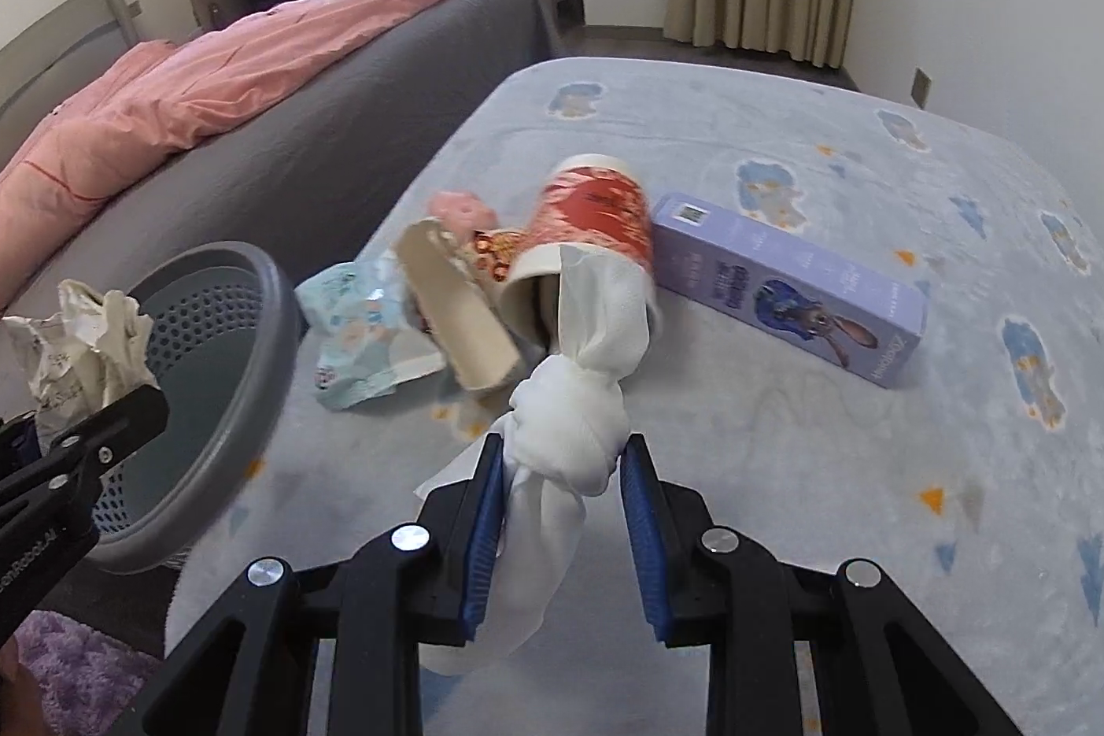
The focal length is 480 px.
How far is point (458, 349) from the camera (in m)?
0.20
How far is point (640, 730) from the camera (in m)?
0.13
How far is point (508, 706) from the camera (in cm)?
14.0
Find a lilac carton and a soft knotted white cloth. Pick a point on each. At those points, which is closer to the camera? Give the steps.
Lilac carton: pixel (723, 260), depth ≈ 22.6 cm
Soft knotted white cloth: pixel (566, 427), depth ≈ 11.0 cm
Compare the depths: 11.0 < 22.6
Closer to the camera: soft knotted white cloth
